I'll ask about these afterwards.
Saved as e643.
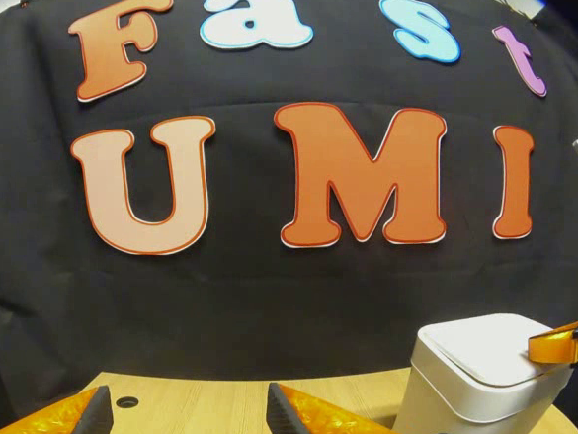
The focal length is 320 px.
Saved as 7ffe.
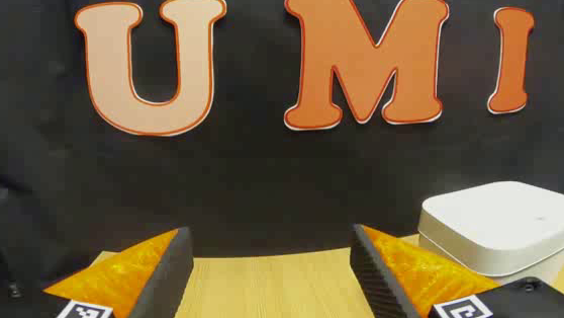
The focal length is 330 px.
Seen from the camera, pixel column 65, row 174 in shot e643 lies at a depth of 55.4cm.
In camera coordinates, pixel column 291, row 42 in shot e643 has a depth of 55.2cm.
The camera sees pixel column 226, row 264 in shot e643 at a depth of 58.3cm.
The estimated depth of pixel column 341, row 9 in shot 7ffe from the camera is 53.1cm.
